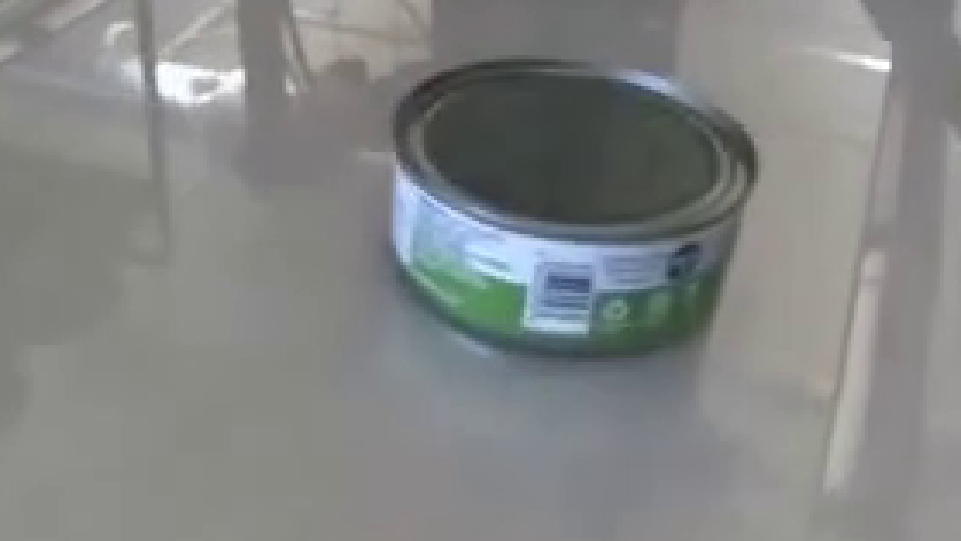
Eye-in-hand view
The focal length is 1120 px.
Looking at the green-sided tin located at column 576, row 174, how wide is it, in mm? Roughly is fine.
In reality, the green-sided tin located at column 576, row 174 is 77 millimetres wide.
